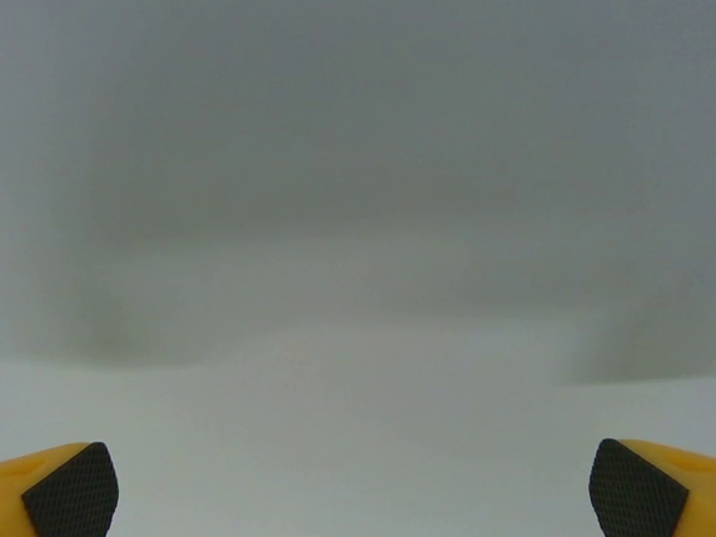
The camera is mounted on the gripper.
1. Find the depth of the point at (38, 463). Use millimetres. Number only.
78
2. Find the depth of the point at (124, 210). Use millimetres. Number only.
97
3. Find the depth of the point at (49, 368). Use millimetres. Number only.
111
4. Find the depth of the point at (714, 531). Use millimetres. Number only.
63
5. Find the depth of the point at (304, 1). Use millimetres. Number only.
83
